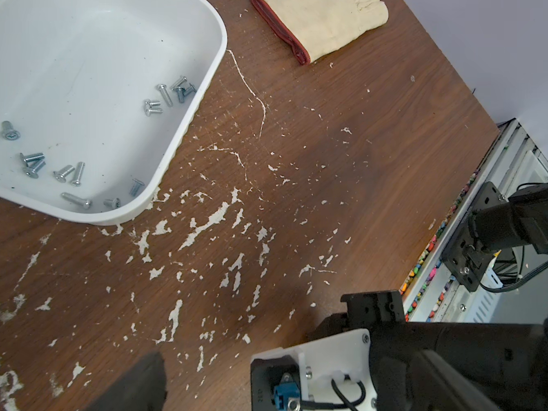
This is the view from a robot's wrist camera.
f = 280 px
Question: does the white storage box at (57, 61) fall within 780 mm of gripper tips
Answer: Yes.

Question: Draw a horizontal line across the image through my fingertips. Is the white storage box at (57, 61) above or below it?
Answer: Above.

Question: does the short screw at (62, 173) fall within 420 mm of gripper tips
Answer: Yes.

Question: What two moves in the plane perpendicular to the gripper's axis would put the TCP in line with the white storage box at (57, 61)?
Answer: Left by 228 mm and up by 88 mm.

